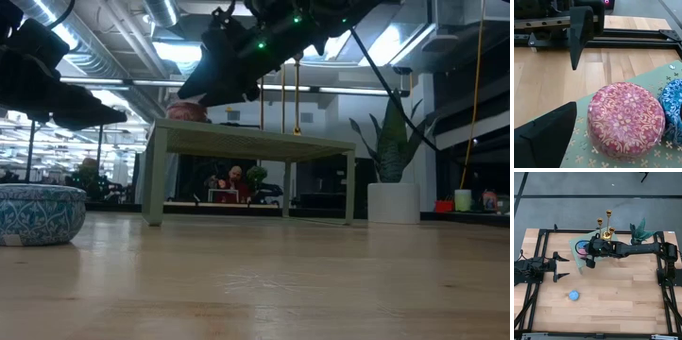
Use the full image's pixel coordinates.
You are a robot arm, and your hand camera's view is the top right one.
If I'm looking through this camera, how far away is the pink tin at 626,116? Answer in inches. Roughly is fine. Say it as you would aloud.
five inches
